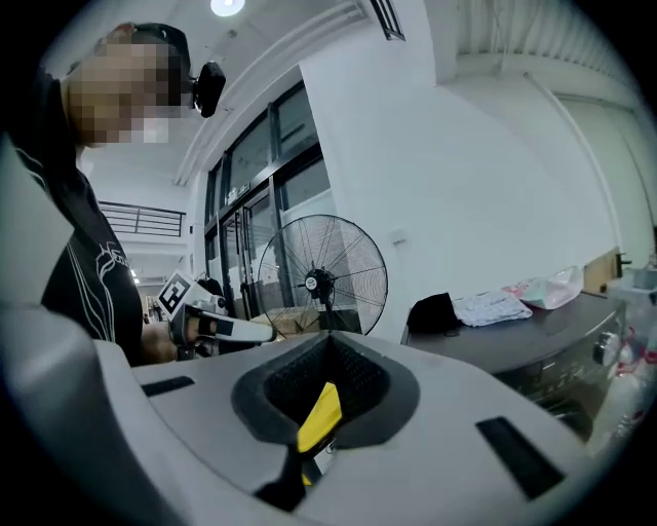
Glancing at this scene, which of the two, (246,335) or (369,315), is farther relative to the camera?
(369,315)

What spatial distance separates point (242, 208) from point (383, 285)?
260.5cm

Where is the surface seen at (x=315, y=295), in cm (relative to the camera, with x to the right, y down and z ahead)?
(-8.0, 20.5, 88.9)

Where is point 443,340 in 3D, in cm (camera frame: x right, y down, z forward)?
(29.3, 20.6, 31.7)

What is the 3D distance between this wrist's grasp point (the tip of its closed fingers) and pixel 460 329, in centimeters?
45.6

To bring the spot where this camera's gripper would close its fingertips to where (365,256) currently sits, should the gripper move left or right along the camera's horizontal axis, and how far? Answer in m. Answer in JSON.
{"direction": "right", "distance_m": 0.212}

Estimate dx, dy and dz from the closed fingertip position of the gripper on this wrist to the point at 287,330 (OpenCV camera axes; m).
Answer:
(-0.329, 0.516, 1.066)

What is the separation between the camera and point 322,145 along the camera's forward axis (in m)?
1.234

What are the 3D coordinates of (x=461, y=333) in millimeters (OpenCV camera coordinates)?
(349, 194, 314)

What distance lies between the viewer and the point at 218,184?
3.458m

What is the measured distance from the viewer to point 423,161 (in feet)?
2.745

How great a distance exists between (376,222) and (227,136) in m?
4.260

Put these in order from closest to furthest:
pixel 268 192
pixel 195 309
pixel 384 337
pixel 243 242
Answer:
pixel 195 309
pixel 384 337
pixel 268 192
pixel 243 242

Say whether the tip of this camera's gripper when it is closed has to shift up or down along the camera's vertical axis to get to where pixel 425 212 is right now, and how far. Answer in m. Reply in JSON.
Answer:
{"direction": "up", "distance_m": 0.352}

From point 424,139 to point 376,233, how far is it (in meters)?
0.774

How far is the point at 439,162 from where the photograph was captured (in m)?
0.782

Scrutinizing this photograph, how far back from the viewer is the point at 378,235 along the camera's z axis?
1.014 m

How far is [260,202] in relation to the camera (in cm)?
221.8

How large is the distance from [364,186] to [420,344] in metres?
1.041

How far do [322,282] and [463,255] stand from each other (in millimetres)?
841

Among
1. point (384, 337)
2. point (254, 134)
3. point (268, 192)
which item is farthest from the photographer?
point (254, 134)

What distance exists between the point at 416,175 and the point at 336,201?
0.608 m

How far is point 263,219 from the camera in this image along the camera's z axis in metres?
2.157

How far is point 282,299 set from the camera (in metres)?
1.835

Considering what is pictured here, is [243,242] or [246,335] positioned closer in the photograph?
[246,335]

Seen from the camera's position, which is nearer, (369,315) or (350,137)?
(369,315)

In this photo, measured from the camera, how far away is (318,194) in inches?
66.32
